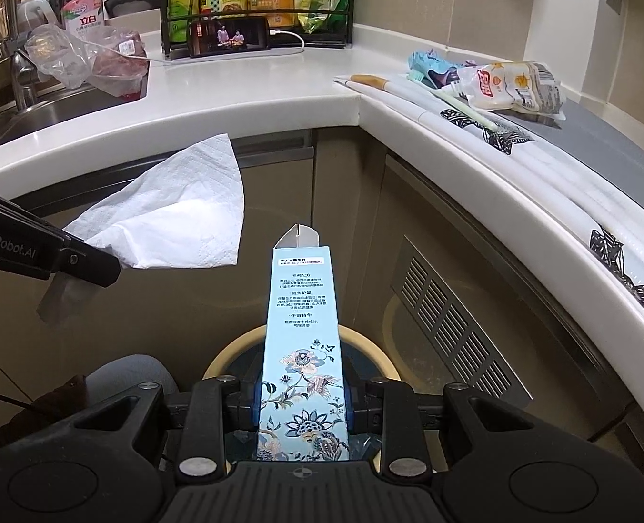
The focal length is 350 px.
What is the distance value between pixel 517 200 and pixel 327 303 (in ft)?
0.52

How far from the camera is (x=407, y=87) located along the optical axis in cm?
33.5

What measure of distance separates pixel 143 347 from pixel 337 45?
2.226 ft

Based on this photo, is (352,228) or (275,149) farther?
(352,228)

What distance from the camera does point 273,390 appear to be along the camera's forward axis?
101mm

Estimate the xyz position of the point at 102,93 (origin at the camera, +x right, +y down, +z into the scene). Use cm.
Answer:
(-39.4, -31.4, 50.5)

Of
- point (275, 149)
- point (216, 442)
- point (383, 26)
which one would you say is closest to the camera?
point (216, 442)

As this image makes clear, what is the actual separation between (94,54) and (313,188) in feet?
1.58

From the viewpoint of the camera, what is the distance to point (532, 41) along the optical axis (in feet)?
1.61

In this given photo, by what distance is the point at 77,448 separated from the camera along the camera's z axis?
0.05 metres

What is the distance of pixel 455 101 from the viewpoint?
1.042 feet

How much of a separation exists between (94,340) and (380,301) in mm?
397

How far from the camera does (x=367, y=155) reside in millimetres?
429

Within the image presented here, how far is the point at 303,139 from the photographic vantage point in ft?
1.22

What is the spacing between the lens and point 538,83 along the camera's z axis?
35.3 cm

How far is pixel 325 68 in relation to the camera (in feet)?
1.46

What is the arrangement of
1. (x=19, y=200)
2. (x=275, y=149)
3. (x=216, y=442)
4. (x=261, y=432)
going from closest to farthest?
(x=216, y=442), (x=261, y=432), (x=19, y=200), (x=275, y=149)

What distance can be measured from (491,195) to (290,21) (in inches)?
23.98

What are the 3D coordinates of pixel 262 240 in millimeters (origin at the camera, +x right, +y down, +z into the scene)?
(-75, -27, 446)

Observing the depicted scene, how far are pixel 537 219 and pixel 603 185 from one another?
0.11 metres

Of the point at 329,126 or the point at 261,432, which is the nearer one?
the point at 261,432

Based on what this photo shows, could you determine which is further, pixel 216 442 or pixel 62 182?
pixel 62 182

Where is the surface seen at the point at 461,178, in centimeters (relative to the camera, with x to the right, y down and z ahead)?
(10.6, -6.4, 25.0)
